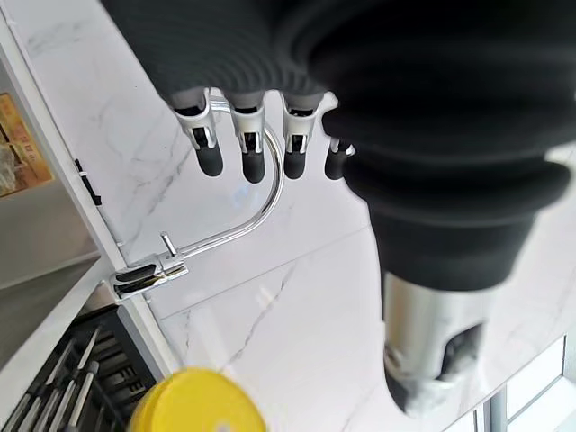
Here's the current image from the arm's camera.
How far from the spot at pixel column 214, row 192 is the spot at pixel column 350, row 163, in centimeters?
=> 53.7 cm.
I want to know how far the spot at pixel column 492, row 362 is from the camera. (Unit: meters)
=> 1.062 m.
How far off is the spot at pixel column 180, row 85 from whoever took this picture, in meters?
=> 0.081 m.
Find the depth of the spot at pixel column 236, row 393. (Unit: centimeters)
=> 37.1 cm.
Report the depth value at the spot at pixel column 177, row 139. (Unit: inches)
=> 20.9 in.
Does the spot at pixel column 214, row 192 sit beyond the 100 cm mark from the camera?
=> Nope.
